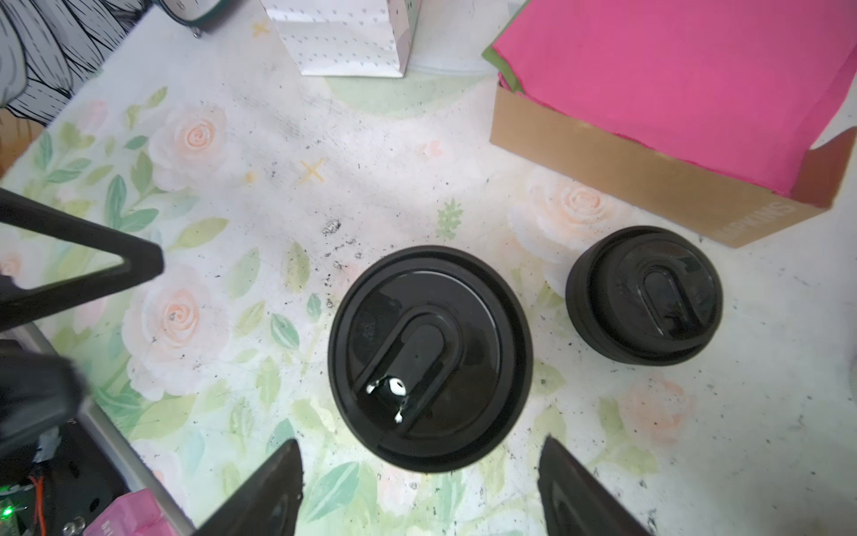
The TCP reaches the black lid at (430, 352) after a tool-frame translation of 3 mm to the right, 13 mm up and 29 mm forward.
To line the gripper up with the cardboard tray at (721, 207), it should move 199 mm to the right and 39 mm up.
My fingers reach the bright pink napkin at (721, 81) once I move 208 mm to the right, 110 mm up and 184 mm forward.
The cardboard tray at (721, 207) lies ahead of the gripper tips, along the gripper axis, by 138 mm.
